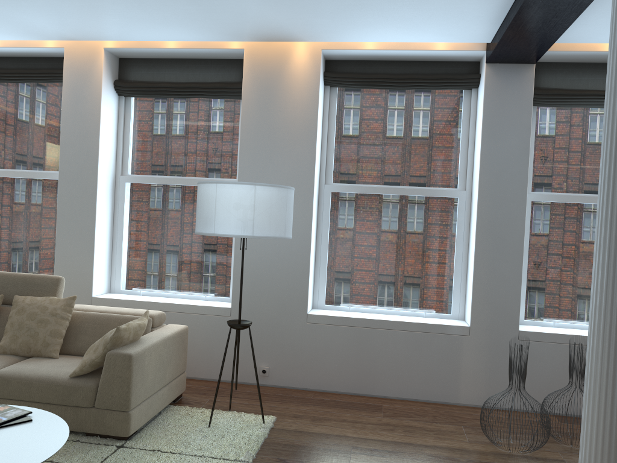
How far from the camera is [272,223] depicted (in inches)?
142

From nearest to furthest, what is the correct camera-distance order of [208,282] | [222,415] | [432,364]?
[222,415], [432,364], [208,282]

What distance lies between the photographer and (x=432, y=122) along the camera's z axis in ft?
16.1

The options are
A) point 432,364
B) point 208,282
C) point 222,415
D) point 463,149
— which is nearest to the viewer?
point 222,415

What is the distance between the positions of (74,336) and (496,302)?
339cm

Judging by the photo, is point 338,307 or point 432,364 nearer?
point 432,364

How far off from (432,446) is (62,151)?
4118 mm

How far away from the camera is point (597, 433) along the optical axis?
2.15 meters

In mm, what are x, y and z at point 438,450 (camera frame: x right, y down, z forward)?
(879, 1472, 3601)

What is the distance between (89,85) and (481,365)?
14.2 ft

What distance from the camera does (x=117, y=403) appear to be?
3416mm

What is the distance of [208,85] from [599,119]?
3.55 meters

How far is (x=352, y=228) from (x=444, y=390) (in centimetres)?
163

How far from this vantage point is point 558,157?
4760 millimetres

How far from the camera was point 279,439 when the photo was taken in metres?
3.64

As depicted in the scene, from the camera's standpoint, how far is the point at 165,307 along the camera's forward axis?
4909mm

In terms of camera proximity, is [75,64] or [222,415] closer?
[222,415]

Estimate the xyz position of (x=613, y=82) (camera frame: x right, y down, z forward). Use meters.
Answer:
(1.23, -0.60, 2.16)

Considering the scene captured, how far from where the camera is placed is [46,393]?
348 cm

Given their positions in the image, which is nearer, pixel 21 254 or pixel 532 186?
pixel 532 186

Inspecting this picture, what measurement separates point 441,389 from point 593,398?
2490 millimetres

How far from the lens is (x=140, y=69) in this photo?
522cm

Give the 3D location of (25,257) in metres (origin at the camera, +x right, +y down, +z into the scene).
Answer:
(-2.90, 0.26, 5.47)
